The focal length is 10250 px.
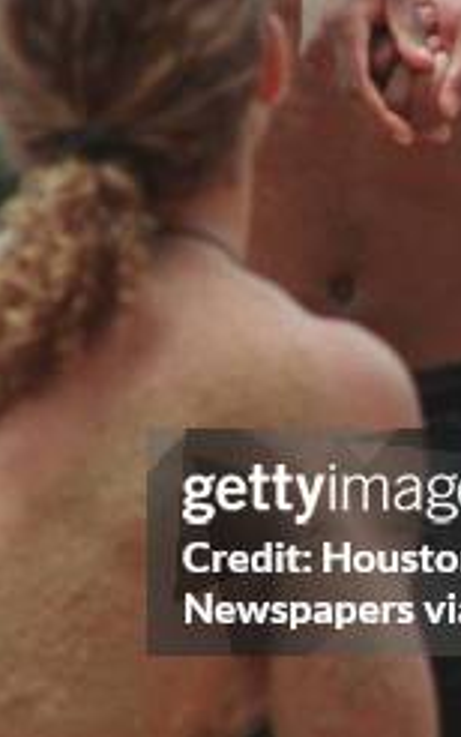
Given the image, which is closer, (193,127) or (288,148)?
(193,127)

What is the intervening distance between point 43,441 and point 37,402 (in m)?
0.05

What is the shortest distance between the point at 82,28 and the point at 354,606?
1.68ft

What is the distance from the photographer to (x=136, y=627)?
317 inches

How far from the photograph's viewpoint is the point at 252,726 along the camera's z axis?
8301mm

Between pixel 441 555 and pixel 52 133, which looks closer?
pixel 52 133

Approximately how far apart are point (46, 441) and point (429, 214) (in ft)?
11.4

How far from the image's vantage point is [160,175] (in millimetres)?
8242

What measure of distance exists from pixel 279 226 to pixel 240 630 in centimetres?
341

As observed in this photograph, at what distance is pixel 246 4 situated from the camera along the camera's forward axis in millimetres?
8232

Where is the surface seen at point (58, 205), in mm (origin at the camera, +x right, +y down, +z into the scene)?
(-137, -129, 8133)

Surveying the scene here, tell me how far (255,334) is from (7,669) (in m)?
0.34

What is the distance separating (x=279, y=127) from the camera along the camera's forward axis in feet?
37.9

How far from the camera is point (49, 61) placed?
8.18 metres

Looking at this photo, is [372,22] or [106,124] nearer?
[106,124]

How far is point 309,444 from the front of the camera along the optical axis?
8111 millimetres

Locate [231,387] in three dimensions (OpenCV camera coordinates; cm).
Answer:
(0, 2, 808)

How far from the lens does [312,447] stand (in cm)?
811

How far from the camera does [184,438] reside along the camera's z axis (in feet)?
26.6

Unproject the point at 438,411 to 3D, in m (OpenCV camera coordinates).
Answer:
(0.23, 0.05, 11.51)

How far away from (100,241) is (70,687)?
0.36 metres
